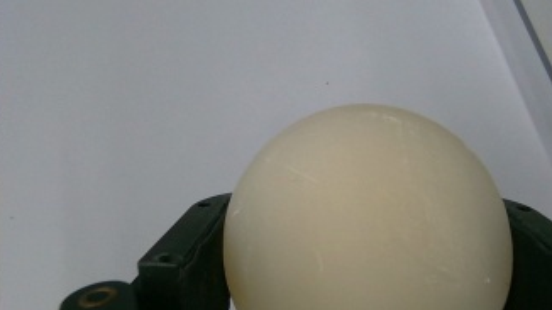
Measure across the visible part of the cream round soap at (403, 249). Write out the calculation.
Actual span ≈ 6.1 cm
Endpoints: (224, 249), (510, 249)
Span in the image = 510 − 224 = 286 px
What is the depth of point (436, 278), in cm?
7.0
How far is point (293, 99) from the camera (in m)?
0.174
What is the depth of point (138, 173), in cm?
16.8
